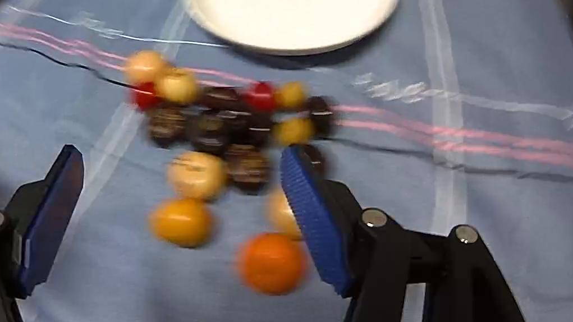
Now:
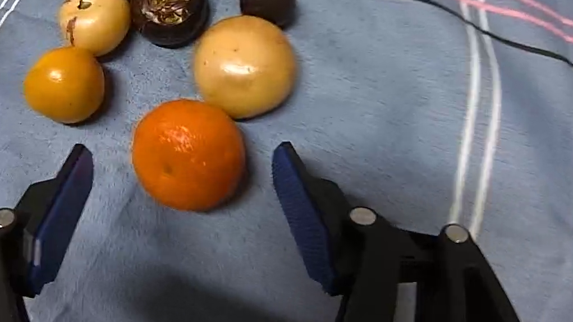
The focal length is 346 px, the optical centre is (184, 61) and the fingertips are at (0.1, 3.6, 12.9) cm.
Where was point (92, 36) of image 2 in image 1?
[204, 191]
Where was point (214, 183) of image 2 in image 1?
[290, 278]
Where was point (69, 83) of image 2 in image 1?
[192, 222]
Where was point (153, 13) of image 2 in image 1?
[241, 176]
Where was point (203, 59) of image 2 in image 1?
[274, 204]
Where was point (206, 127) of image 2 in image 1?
[284, 248]
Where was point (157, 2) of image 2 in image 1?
[244, 167]
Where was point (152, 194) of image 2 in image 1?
[254, 286]
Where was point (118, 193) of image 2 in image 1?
[228, 288]
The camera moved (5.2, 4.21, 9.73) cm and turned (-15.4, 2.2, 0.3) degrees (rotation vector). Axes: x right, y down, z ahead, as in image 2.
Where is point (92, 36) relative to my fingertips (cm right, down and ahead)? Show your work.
Same point in image 1: (204, 191)
Lens distortion: small
With the camera's turn undone = (204, 191) rotated by (15.4, -2.2, -0.3) degrees = (190, 92)
Disparity in x = 190 − 92 = 98 px
Pixels from centre = 190 − 184 = 6 px
Depth = (focal length × move right − pixels from centre × move ahead) ÷ disparity = (346 × 5.2 − 6 × 9.73) ÷ 98 = (1799.2 − 58.38) ÷ 98 = 1740.82 ÷ 98 = 17.8 cm
Right of the camera ≈ -4.9 cm
Down from the camera ≈ -1.3 cm
Offset = (right, down, depth) − fingertips = (-4.9, -1.3, 17.8) − (0.1, 3.6, 12.9) = (-5.0, -4.9, 4.9) cm
Between the fingers? no
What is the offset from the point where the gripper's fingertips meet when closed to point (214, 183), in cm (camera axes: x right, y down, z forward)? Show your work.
Same point in image 1: (290, 278)
Lens distortion: too large to triangulate
Estimated depth ≈ 11.8 cm
Right of the camera ≈ 1.1 cm
Down from the camera ≈ 4.4 cm
Offset = (right, down, depth) − fingertips = (1.1, 4.4, 11.8) − (0.1, 3.6, 12.9) = (1.0, 0.8, -1.1) cm
Between the fingers? yes
